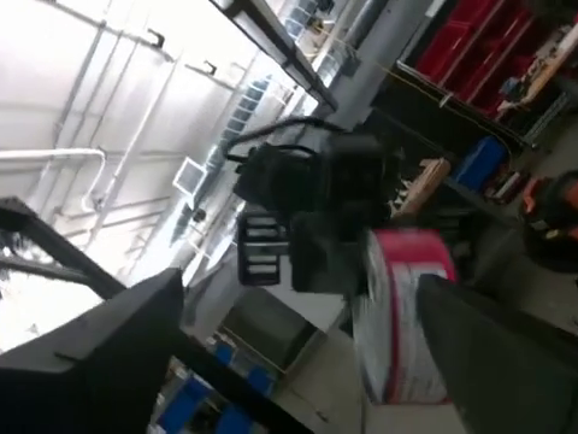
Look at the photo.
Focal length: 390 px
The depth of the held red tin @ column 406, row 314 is 0.17 m.
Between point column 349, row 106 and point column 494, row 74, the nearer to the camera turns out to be point column 494, row 74.
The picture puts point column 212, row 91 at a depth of 3.96 m.
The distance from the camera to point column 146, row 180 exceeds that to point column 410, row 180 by 0.94 m.
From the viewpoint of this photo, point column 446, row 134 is 4.07 m away.
